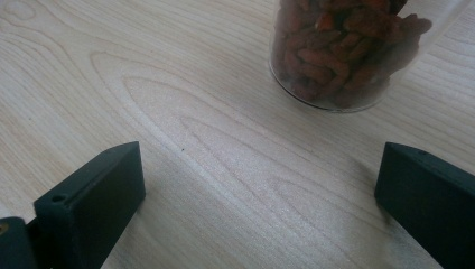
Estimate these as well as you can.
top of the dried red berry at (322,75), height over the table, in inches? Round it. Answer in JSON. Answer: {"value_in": 1}
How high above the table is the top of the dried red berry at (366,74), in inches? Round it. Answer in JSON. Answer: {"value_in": 1}
